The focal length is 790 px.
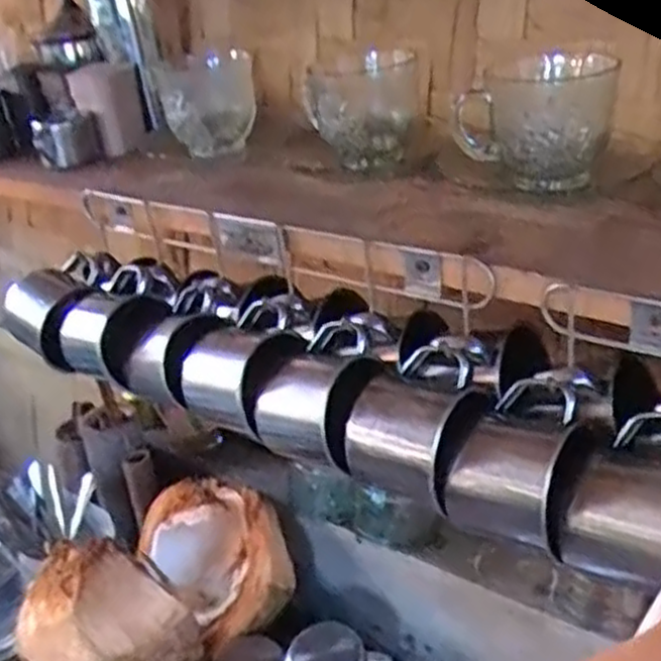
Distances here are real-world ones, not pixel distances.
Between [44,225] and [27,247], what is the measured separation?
0.209ft

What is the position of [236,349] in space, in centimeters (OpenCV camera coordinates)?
(-6.4, 1.3, 53.3)

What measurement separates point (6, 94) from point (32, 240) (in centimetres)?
37.4

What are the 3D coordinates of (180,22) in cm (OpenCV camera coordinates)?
(-14.4, -29.5, 74.8)

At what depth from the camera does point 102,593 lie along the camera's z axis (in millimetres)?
627

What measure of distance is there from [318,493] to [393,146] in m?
0.33

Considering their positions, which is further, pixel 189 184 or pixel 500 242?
pixel 189 184

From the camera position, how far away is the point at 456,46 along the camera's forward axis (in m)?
0.61

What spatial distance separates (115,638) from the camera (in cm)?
61.2

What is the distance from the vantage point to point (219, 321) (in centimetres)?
55.0

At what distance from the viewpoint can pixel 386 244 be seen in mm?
461

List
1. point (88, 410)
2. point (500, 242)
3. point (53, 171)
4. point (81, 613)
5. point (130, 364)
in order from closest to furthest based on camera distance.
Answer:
point (500, 242) < point (130, 364) < point (81, 613) < point (53, 171) < point (88, 410)

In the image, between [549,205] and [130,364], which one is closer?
[549,205]

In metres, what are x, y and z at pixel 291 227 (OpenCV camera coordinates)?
(-0.025, -0.066, 0.504)

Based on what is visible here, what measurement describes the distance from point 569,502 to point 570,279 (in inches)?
4.43

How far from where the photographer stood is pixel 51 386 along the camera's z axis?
117.7cm

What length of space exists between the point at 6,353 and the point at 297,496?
25.46 inches

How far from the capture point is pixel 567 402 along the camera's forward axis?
0.41 metres

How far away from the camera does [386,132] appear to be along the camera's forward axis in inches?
23.56

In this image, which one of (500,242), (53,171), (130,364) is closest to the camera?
(500,242)

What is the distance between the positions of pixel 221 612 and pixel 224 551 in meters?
0.08

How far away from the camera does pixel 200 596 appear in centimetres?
77.4

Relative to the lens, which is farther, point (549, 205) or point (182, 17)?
point (182, 17)
